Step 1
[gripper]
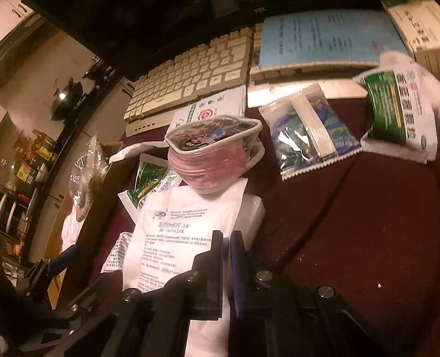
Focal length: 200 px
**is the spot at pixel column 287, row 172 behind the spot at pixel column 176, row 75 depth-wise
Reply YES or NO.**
NO

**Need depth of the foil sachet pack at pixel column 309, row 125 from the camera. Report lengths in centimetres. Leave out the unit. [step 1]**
14.9

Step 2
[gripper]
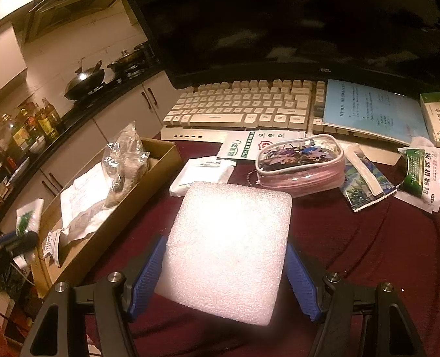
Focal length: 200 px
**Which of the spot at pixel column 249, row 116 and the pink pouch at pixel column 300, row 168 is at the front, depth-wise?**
pink pouch at pixel column 300, row 168

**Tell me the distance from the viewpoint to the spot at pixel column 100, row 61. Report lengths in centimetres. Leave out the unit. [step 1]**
107.0

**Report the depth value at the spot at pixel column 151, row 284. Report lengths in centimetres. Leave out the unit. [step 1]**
13.1

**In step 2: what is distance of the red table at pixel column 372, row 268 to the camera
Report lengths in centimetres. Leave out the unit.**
12.4

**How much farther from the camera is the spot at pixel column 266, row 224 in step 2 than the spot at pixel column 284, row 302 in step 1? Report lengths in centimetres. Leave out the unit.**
4.7

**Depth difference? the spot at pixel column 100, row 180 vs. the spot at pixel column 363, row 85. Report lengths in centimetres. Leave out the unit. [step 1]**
13.5

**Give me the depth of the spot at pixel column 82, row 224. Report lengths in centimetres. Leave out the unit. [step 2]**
24.0

